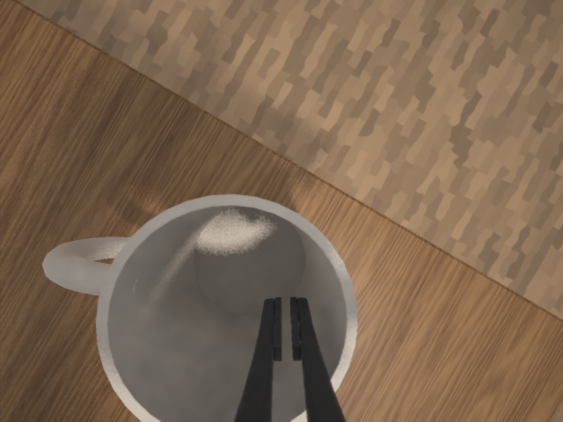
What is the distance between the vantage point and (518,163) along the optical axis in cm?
96.6

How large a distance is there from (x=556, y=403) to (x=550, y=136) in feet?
3.896

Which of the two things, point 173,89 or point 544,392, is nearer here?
point 544,392

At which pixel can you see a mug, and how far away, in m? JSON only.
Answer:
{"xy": [209, 305], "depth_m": 0.151}

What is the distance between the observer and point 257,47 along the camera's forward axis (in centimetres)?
91.0

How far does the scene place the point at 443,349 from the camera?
6.66 inches

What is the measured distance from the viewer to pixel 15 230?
0.507ft

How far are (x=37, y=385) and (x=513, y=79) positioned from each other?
1.377 meters

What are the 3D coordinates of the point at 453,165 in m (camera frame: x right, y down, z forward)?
(0.608, -0.160, 0.954)

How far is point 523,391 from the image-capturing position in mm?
172

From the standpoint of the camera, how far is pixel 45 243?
0.155 meters

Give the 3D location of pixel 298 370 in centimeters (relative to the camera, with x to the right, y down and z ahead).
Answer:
(0.6, 5.5, 9.3)

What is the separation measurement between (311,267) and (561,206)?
1.309 meters

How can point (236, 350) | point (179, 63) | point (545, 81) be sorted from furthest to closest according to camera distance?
1. point (545, 81)
2. point (179, 63)
3. point (236, 350)

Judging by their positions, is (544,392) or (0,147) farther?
(544,392)

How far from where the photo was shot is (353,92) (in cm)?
93.0

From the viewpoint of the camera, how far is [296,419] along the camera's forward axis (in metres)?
0.075

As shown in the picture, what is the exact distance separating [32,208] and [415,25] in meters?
1.180
